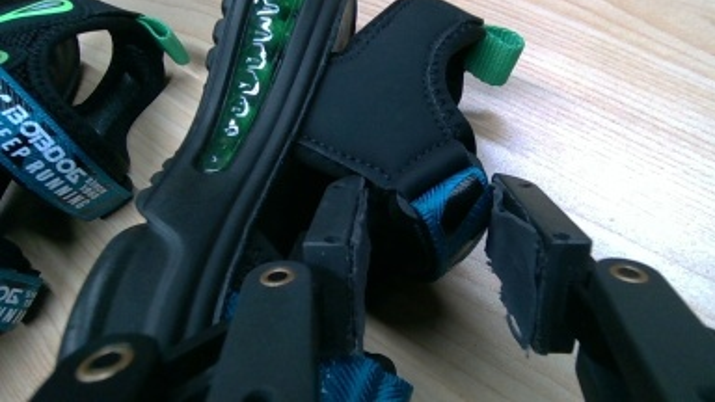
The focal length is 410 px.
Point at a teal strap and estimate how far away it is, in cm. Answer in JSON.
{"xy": [492, 58], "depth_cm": 13.6}
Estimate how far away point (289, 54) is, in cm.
11.9
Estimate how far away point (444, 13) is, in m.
0.131
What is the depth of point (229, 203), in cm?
10.3
